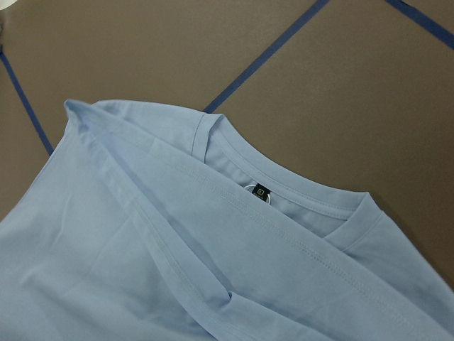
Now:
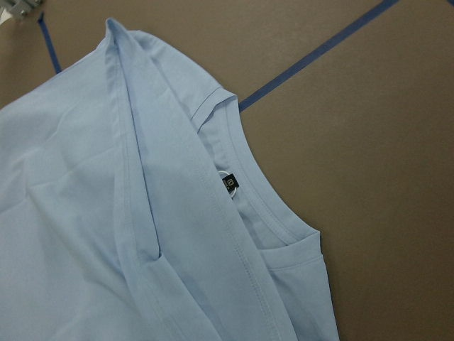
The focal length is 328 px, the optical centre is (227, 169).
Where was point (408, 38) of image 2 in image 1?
[345, 31]
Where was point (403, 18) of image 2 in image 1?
[339, 12]
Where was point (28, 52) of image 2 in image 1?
out of view
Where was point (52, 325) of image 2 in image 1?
out of view
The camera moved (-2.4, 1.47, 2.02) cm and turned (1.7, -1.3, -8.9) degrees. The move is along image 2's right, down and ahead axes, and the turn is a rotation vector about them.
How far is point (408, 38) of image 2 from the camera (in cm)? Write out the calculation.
In image 1: (345, 31)
Lens distortion: small
Corrected for the turn = (345, 31) rotated by (-1.7, 1.3, 8.9) degrees = (371, 61)
Parallax in x = 371 - 408 = -37 px
Pixels from centre = 371 - 227 = 144 px
Depth = (focal length × move right - pixels from centre × move ahead) / parallax = (328 × (-2.4) - 144 × 2.02) / (-37) = (-787.2 - 290.88) / (-37) = -1078.08 / (-37) = 29.1 cm
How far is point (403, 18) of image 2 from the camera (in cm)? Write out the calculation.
In image 1: (339, 12)
Lens distortion: small
Corrected for the turn = (339, 12) rotated by (-1.7, 1.3, 8.9) degrees = (368, 42)
Parallax in x = 368 - 403 = -35 px
Pixels from centre = 368 - 227 = 141 px
Depth = (focal length × move right - pixels from centre × move ahead) / parallax = (328 × (-2.4) - 141 × 2.02) / (-35) = (-787.2 - 284.82) / (-35) = -1072.02 / (-35) = 30.6 cm
